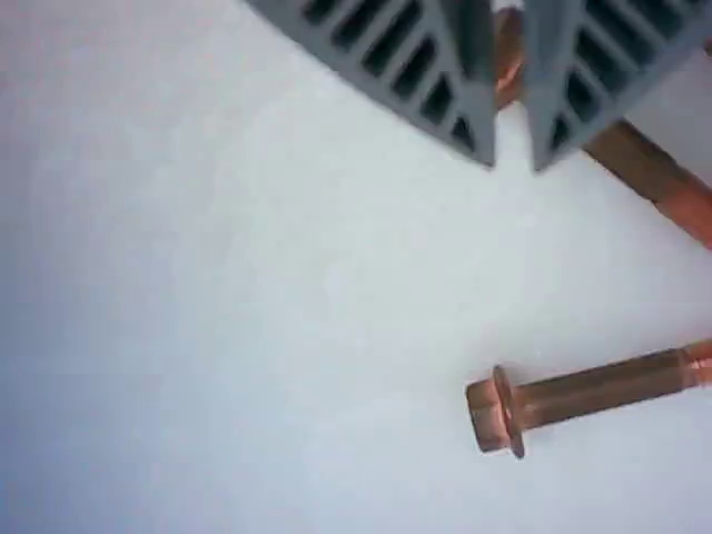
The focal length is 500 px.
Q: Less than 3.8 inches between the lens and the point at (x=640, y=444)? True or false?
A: False.
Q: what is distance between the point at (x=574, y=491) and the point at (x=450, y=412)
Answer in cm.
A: The distance is about 5.3 centimetres.
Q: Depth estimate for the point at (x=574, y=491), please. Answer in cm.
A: Depth: 19.1 centimetres.
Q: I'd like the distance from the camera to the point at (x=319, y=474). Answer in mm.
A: Estimated at 206 millimetres.
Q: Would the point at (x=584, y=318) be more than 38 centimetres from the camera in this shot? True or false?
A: False.
